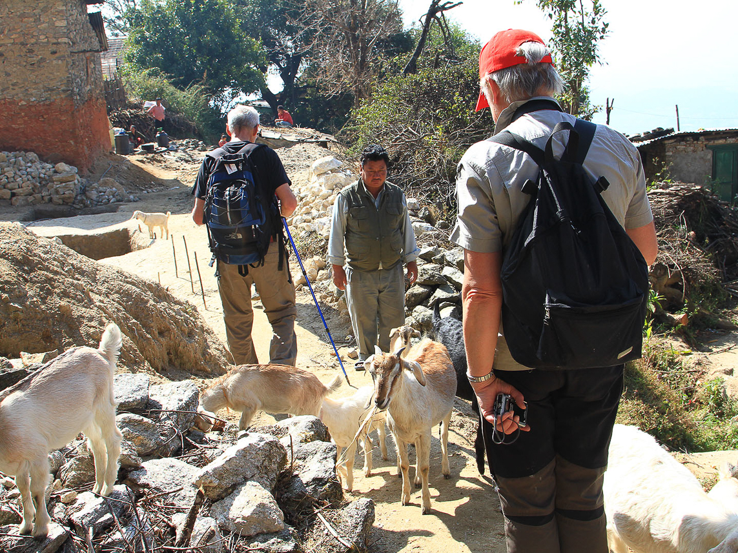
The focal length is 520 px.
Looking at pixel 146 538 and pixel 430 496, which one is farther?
pixel 430 496

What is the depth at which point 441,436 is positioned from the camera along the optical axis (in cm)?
446

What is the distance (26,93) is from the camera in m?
15.6

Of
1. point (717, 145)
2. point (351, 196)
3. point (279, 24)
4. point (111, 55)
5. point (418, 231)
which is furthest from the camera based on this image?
point (279, 24)

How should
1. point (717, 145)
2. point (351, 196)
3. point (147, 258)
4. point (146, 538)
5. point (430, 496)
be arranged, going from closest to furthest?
1. point (146, 538)
2. point (430, 496)
3. point (351, 196)
4. point (147, 258)
5. point (717, 145)

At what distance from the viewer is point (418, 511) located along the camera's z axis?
142 inches

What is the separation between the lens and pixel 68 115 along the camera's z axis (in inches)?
623

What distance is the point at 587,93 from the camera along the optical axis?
18295mm

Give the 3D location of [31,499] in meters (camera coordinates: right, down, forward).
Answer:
(-1.55, 1.02, 2.42)

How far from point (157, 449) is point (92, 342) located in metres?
1.81

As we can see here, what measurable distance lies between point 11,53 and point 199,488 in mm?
17410

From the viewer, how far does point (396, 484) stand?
13.5 feet

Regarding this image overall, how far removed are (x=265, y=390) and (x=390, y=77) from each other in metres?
13.9

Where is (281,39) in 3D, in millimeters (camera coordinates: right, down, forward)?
(-6135, -16679, 36878)

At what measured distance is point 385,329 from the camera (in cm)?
514

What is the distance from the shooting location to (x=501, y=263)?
185 cm

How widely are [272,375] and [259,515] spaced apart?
148 cm

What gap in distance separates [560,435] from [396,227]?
3.08m

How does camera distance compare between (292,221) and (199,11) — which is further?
(199,11)

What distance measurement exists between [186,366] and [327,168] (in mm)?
6182

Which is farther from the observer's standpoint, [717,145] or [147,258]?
[717,145]

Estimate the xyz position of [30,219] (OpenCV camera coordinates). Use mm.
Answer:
(-9131, -1534, 14213)

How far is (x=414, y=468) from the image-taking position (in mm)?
4262
